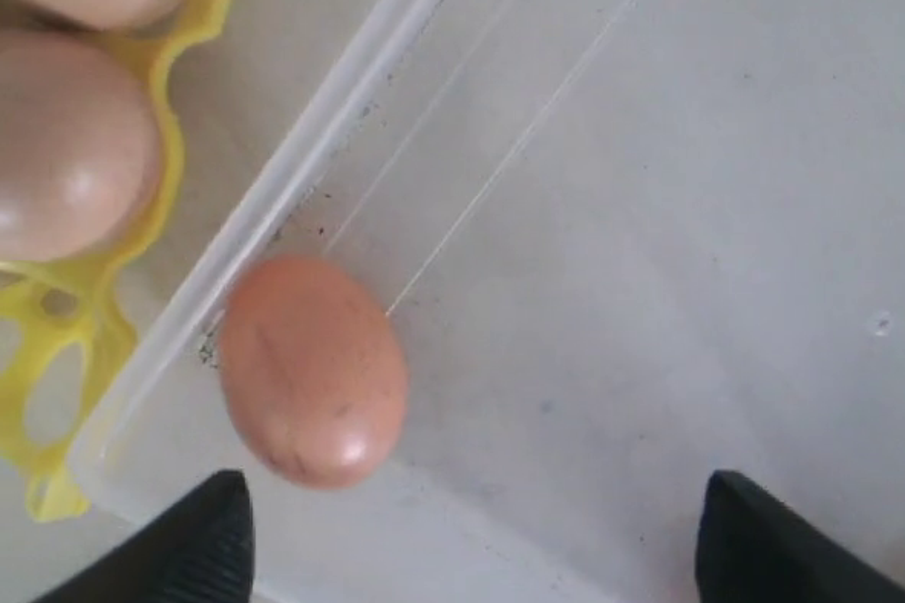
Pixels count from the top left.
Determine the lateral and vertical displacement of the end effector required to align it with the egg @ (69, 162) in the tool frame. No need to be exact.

7 cm to the left, 5 cm up

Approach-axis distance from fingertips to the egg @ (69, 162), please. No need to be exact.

4 cm

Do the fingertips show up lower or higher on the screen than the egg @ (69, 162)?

lower

